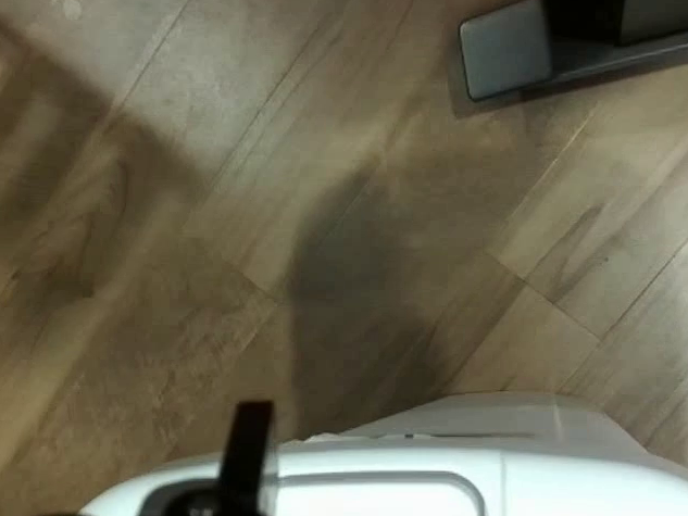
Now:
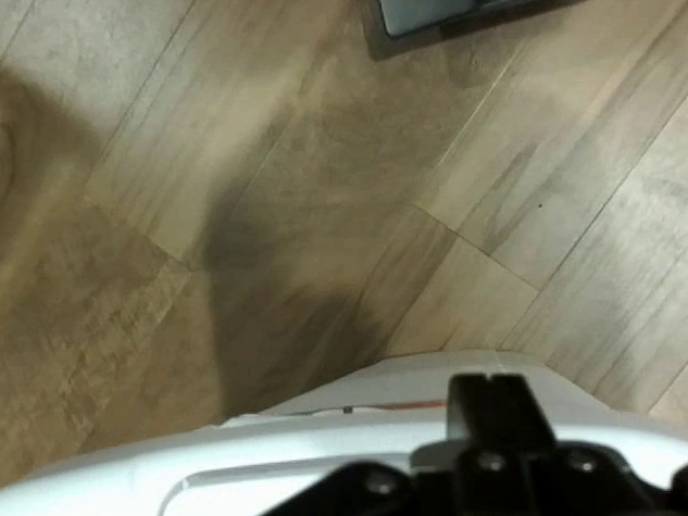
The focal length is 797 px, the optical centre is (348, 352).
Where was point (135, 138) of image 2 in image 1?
[234, 180]
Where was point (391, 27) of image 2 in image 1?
[474, 91]
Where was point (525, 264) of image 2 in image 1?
[589, 314]
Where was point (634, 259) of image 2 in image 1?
out of view
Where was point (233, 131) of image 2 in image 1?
[323, 178]
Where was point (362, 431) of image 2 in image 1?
[420, 451]
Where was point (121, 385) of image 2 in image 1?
[206, 403]
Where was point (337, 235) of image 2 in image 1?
[412, 277]
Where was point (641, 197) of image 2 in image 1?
out of view
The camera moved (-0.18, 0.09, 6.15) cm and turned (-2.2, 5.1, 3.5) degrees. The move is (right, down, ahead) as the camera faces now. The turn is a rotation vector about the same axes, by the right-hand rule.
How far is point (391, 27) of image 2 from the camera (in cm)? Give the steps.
Same point in image 1: (474, 91)
Lens distortion: small
With the camera's turn undone = (474, 91) rotated by (2.2, -5.1, -3.5) degrees = (386, 54)
Disparity in y = 54 − 27 = 27 px
Pixels from centre = 54 − 352 = -298 px
Depth = (focal length × move down − pixels from centre × move ahead) ÷ disparity = (797 × 0.09 − (-298) × 6.15) ÷ 27 = (71.73 − (-1832.7)) ÷ 27 = 1904.43 ÷ 27 = 70.5 cm
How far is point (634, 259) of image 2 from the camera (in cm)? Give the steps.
Same point in image 1: out of view, so can't triangulate
Depth ≈ 75.9 cm
